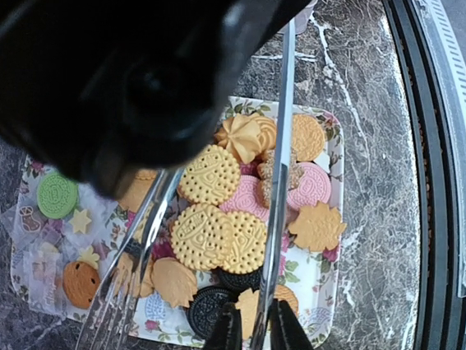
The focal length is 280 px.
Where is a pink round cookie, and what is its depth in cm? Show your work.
Position in the image: (314, 189)
Edge pixels: (299, 184), (330, 196)
Apparent span = √((330 - 299)² + (196 - 184)²) = 33 px
True span ≈ 2.9 cm
Depth = focal length × true span / apparent span = 280 × 2.9 / 33 = 24.6 cm
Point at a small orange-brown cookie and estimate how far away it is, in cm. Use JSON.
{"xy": [317, 227], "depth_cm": 21.7}
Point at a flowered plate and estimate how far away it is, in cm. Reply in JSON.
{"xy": [308, 273], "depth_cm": 22.5}
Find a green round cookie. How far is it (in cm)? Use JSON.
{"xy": [56, 190], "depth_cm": 21.4}
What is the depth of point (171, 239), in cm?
19.8
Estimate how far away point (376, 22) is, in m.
0.305
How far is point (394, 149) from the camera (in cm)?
26.3
